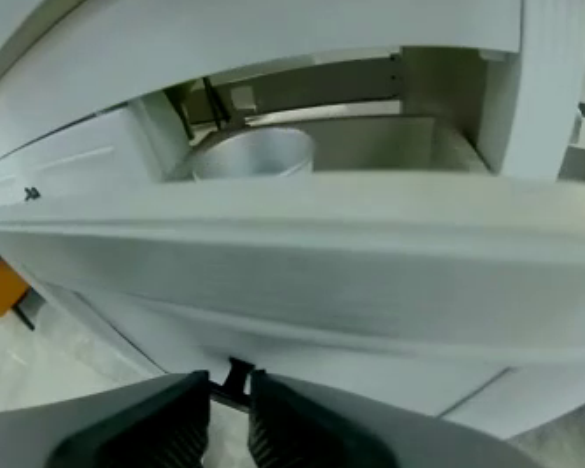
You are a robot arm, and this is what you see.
<question>depth check: point (233, 51) vs point (109, 90), which is farther</question>
<answer>Point (109, 90)</answer>
<question>Report the depth value at point (233, 435).</question>
<answer>19.5 inches</answer>
<question>the depth at point (260, 35)?</question>
<answer>5.6 inches</answer>
<question>Camera distance of point (72, 25)?</question>
<answer>5.3 inches</answer>
<question>Check which of point (242, 27) and point (156, 113) is farther from the camera.</question>
<answer>Point (156, 113)</answer>
